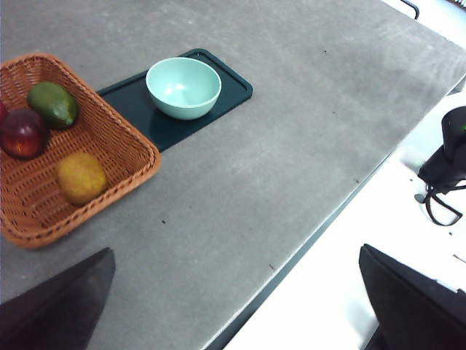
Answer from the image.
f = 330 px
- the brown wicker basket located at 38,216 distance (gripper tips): 38.9 cm
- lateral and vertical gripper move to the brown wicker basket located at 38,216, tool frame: 25.3 cm to the left; 12.5 cm down
